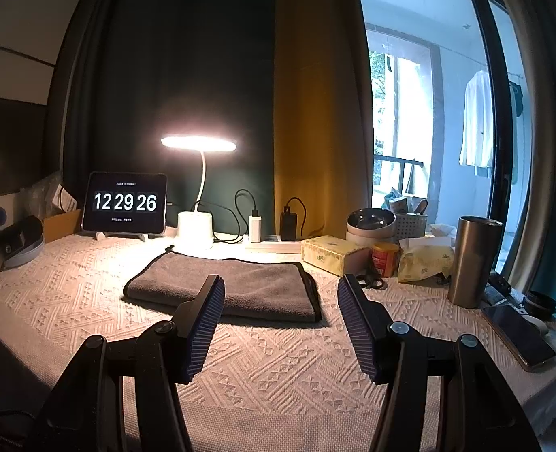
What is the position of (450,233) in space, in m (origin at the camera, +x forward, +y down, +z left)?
(0.520, 0.024, -0.435)

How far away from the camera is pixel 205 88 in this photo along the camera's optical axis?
58.5 centimetres

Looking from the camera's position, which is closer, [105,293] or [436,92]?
[105,293]

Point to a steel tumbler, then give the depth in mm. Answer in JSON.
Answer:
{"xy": [473, 260], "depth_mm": 312}

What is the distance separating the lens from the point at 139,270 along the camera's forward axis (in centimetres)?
42.6

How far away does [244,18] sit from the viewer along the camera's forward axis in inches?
20.53

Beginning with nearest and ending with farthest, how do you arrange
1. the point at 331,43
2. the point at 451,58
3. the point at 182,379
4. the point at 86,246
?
the point at 182,379 < the point at 86,246 < the point at 331,43 < the point at 451,58

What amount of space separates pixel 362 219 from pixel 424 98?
2218mm

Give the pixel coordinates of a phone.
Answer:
(517, 333)

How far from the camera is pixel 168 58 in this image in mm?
560

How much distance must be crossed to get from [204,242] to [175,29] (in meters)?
0.65

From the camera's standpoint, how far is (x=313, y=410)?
181 mm

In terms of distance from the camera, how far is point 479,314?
0.976 feet

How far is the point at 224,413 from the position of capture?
172mm

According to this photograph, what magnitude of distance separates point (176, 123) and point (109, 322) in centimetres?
55.0

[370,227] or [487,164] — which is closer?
[370,227]

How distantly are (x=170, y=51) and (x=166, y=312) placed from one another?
27.43 inches

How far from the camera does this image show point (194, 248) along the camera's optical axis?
0.58 metres

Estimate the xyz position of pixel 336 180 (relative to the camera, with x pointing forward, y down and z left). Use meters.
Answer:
(0.618, -0.116, -0.149)
